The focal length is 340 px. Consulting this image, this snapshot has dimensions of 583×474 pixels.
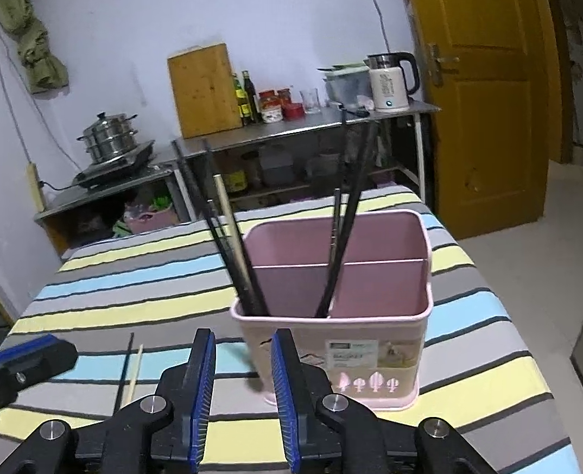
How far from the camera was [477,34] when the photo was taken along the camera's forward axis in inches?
45.13

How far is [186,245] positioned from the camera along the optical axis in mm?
603

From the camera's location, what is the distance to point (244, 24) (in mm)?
1399

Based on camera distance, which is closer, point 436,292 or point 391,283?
point 391,283

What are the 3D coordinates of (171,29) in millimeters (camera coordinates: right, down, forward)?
(-555, -1060, 1367)

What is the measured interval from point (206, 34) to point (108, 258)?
1315mm

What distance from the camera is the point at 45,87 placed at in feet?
4.305

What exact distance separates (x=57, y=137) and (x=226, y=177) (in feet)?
3.259

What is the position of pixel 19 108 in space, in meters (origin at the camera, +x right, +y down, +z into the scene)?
(-1.286, -0.666, 1.137)

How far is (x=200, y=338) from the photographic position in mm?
109

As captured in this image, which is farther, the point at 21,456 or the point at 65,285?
the point at 65,285

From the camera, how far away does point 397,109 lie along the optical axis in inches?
47.25

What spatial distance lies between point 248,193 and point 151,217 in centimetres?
51.1

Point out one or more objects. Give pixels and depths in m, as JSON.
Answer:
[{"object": "wooden chopstick", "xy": [135, 370], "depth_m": 0.343}, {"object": "yellow door", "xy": [482, 55], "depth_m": 1.194}, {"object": "pink utensil holder", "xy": [338, 337], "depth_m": 0.227}]

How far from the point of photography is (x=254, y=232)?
0.297 meters

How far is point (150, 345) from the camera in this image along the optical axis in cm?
37.7

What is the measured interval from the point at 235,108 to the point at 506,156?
4.598ft
